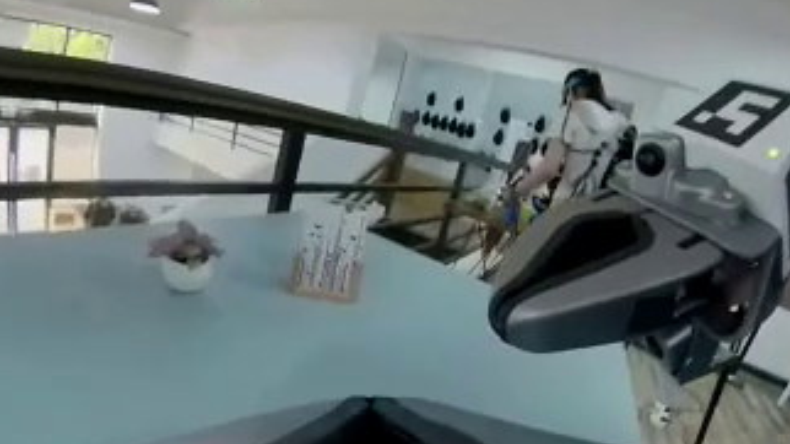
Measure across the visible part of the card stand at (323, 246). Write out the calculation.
True size ≈ 9.4 cm
Endpoints: (299, 241), (362, 256)
Size in pixels = √((362 - 299)² + (256 - 241)²) = 65 px
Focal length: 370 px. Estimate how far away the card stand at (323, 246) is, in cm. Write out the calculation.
Distance from the camera = focal length · true size / size in pixels = 370 · 9.4 / 65 = 53.5 cm
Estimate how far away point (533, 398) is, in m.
0.409
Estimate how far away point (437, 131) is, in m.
5.565
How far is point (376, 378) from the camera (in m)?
0.387
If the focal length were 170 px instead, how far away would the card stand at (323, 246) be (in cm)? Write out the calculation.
Distance from the camera = focal length · true size / size in pixels = 170 · 9.4 / 65 = 24.6 cm
